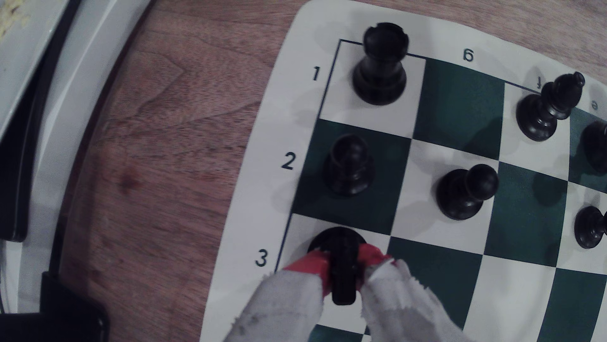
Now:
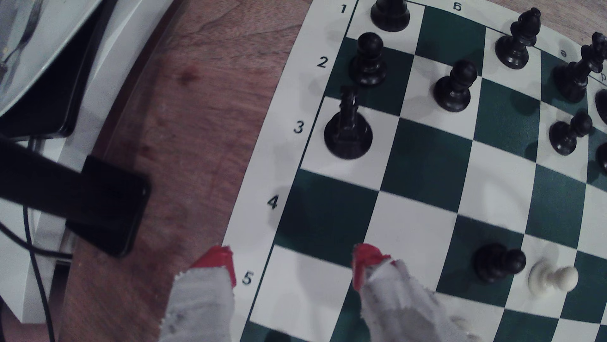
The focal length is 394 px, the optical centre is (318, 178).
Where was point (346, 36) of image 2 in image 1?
[320, 117]
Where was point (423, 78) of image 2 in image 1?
[423, 173]
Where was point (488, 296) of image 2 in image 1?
out of view
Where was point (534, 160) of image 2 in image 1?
[554, 263]
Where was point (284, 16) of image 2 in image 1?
[235, 91]
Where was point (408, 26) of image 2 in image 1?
[403, 94]
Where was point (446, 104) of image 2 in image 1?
[453, 212]
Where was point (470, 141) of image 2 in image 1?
[480, 256]
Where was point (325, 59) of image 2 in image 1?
[292, 156]
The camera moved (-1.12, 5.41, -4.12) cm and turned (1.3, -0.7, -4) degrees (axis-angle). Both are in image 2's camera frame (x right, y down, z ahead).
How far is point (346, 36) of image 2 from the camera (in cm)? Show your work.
Same point in image 1: (320, 117)
Lens distortion: too large to triangulate
Depth by eye ~ 19.1 cm
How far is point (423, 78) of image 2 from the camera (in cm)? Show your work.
Same point in image 1: (423, 173)
Lens distortion: too large to triangulate
Depth by eye ~ 18.2 cm
